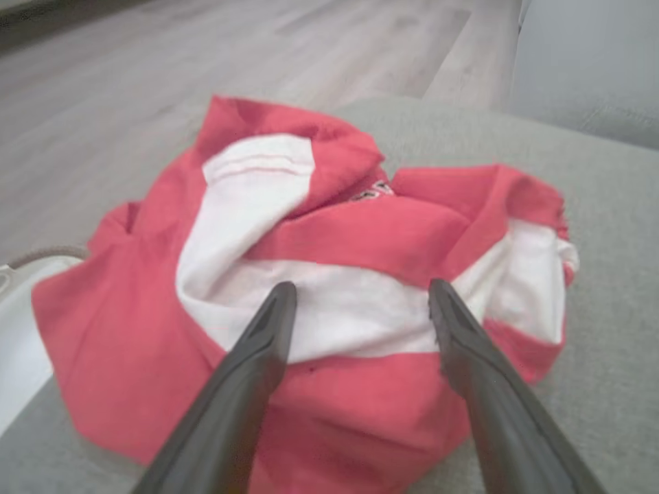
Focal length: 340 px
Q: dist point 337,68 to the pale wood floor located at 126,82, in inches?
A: 27.7 in
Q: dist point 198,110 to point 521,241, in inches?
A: 42.9 in
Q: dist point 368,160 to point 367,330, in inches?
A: 2.7 in
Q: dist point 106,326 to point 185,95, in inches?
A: 45.0 in
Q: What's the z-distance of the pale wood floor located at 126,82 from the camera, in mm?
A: 1153 mm
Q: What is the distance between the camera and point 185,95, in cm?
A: 108.6 cm
